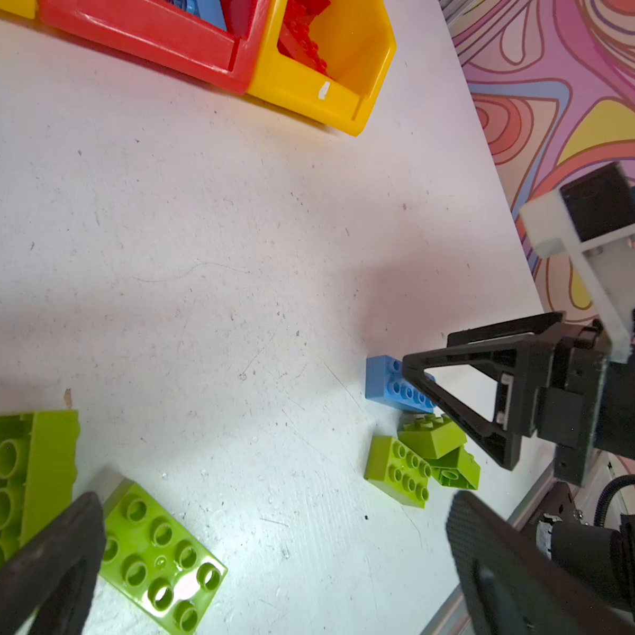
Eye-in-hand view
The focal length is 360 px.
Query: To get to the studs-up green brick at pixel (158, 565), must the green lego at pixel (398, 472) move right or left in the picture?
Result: Left
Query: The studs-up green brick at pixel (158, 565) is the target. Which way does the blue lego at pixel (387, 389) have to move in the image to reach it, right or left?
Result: Left
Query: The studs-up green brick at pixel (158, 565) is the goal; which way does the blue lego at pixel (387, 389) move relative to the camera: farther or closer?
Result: Closer
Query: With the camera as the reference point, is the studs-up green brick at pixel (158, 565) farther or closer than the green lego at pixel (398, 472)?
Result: Closer
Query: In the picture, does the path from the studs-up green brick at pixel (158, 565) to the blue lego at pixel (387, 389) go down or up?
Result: Up
